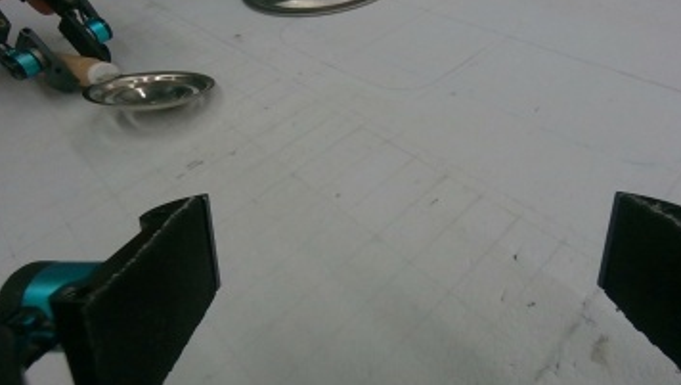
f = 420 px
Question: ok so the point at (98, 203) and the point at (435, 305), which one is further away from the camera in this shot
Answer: point at (98, 203)

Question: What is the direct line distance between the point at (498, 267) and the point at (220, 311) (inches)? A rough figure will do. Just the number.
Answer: 4

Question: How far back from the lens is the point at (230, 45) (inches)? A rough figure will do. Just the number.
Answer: 12

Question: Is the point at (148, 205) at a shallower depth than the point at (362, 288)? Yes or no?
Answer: No

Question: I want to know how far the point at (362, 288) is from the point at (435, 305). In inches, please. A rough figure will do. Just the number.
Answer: 1

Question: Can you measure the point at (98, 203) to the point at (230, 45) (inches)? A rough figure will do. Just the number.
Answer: 6

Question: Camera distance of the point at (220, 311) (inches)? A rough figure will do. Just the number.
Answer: 6

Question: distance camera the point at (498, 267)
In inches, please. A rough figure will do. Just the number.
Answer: 6

